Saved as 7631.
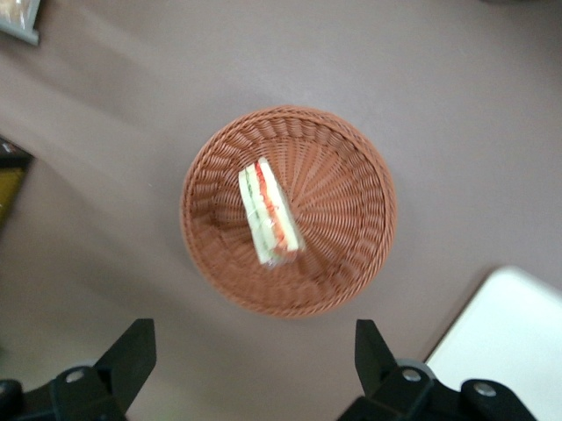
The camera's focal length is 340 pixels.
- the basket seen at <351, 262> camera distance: 501 millimetres
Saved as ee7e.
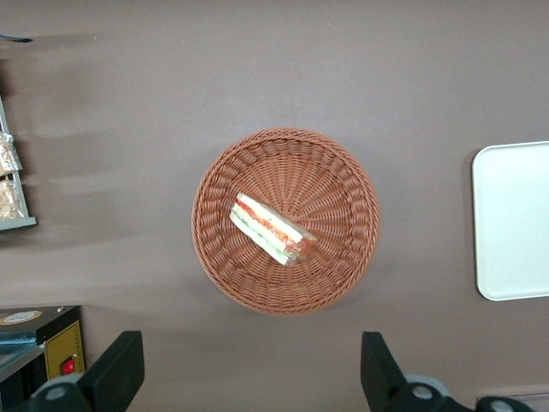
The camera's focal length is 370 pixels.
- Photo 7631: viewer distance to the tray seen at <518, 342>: 546 millimetres
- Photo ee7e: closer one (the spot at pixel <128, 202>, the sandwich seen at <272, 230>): The sandwich seen at <272, 230>
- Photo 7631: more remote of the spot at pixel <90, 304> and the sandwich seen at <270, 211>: The spot at pixel <90, 304>
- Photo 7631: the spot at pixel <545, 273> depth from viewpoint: 527 millimetres
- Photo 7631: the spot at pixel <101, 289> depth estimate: 545 millimetres
